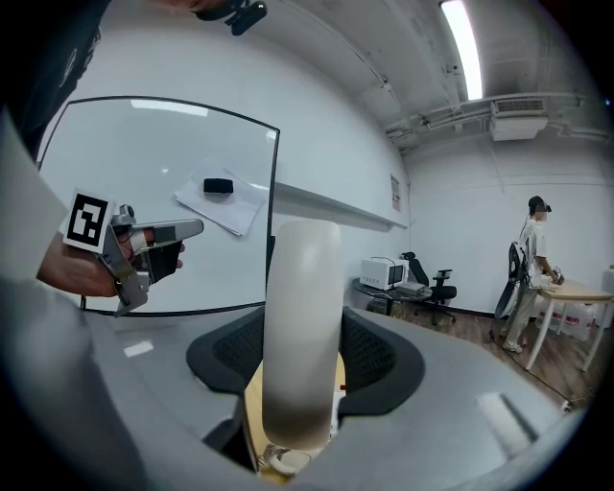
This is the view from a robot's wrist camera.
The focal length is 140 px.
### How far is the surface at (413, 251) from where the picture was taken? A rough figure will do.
Approximately 233 centimeters.

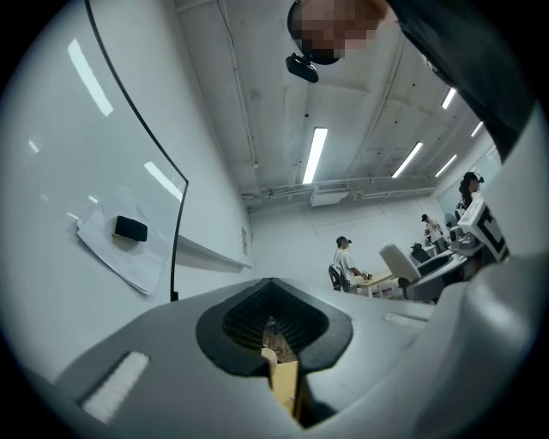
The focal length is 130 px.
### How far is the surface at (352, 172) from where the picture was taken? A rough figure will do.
Approximately 305 centimeters.

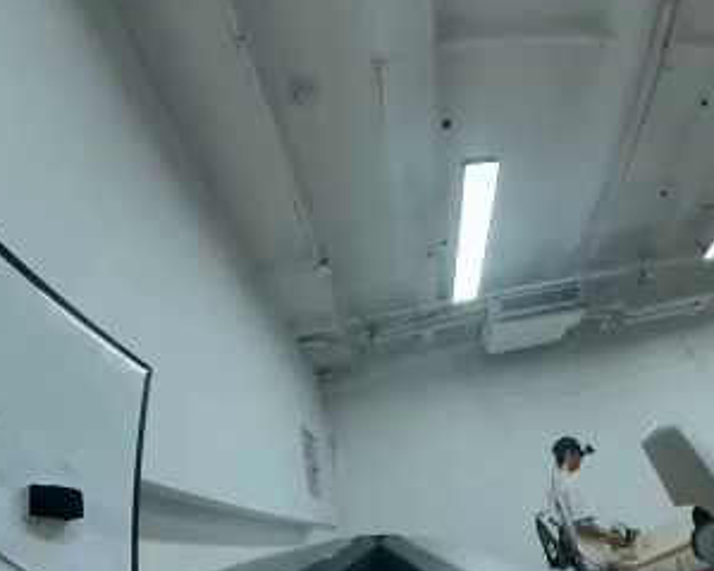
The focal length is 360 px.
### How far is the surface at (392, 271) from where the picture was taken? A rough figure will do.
Approximately 311 centimeters.

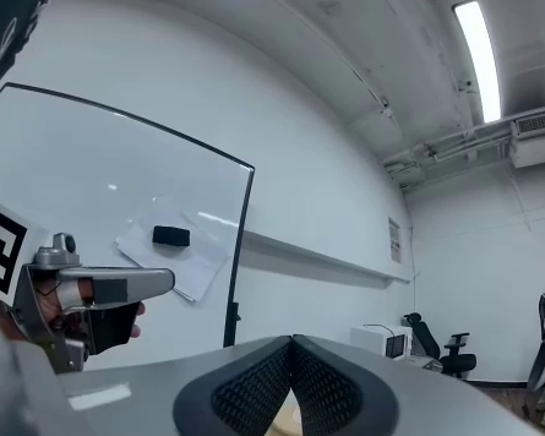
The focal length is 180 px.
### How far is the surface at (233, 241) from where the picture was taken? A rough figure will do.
Approximately 69 centimeters.

